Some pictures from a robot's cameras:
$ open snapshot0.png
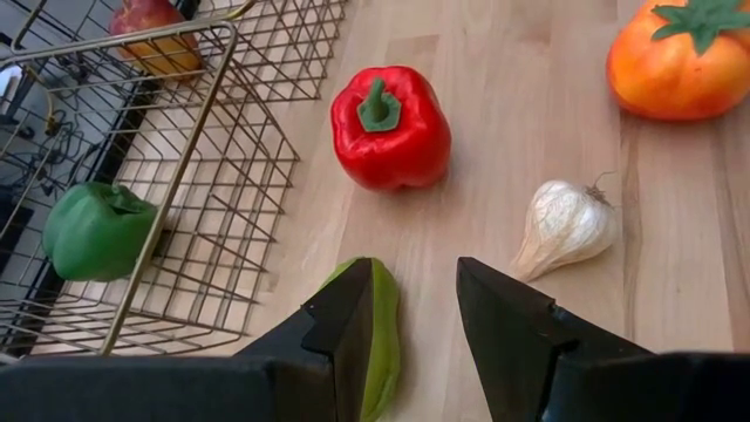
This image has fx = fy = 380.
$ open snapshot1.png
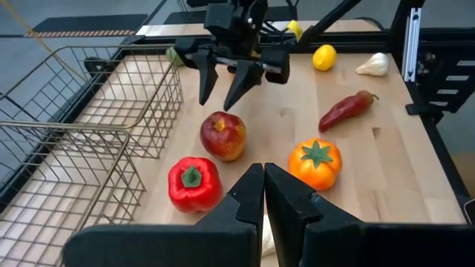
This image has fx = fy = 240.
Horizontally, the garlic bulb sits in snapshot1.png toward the right.
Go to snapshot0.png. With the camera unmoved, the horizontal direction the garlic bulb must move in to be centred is left.
